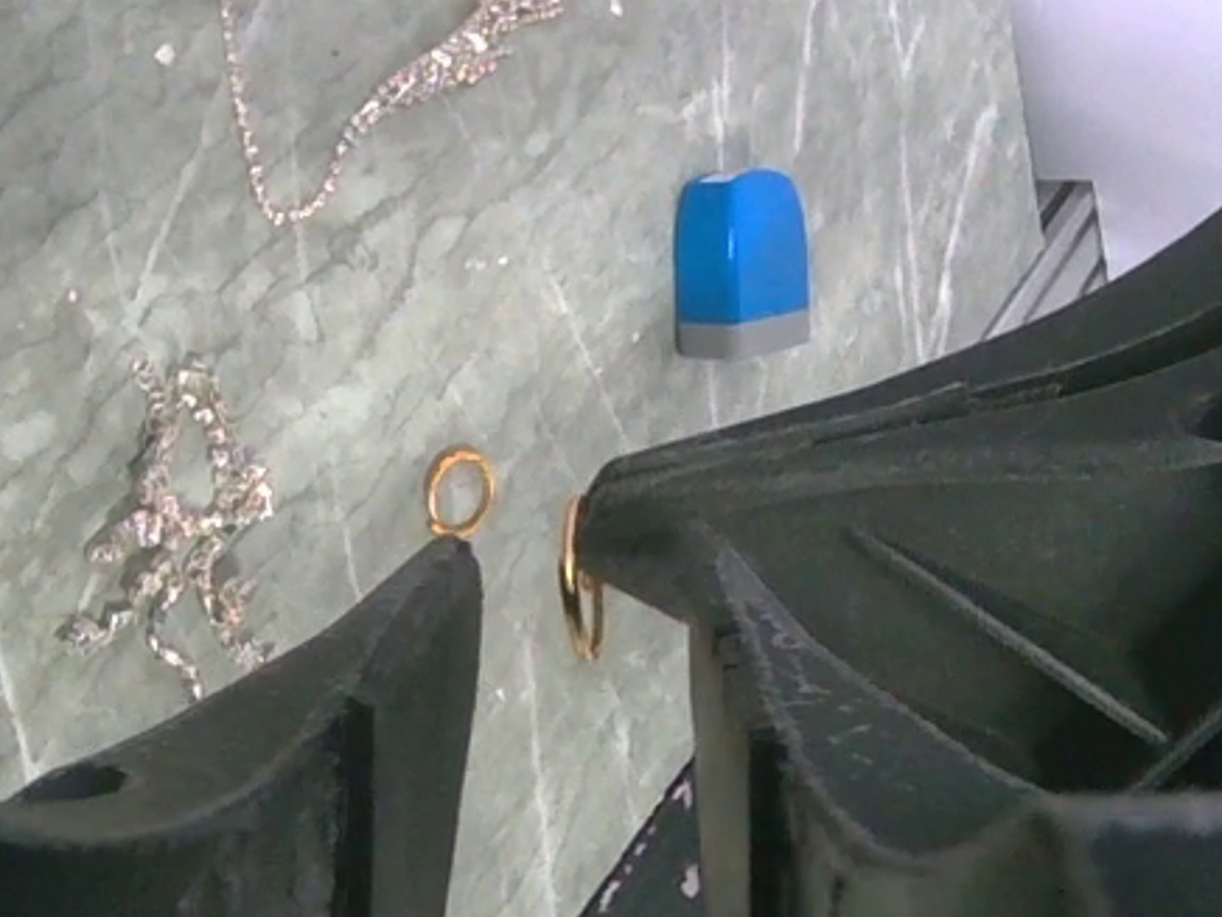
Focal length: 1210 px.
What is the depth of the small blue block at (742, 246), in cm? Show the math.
Physical size ≈ 5.2 cm
Edge pixels: (742, 172), (742, 357)
Size in the image = 357 - 172 = 185 px
Depth = focal length * physical size / size in the image = 1210 * 5.2 / 185 = 34.0 cm
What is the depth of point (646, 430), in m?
0.347
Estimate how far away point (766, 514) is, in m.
0.151
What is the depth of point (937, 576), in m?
0.151
